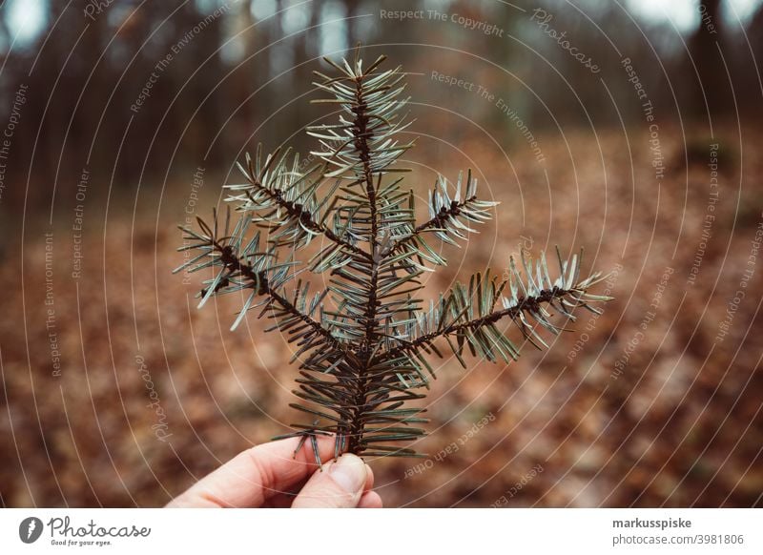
Is the conifer sprig in excess of 20 cm from the lens? Yes or no?
Yes
Which is at a greater distance from the camera, the spot at (x=358, y=411) or the spot at (x=368, y=101)?
spot at (x=358, y=411)
I need the actual distance from the spot at (x=383, y=148) to the conifer sprig @ (x=366, y=272), not the on-screen one. Measure in cm.
5.0
Find the distance between the spot at (x=286, y=467) and the camera. Measure in cm.
35.9
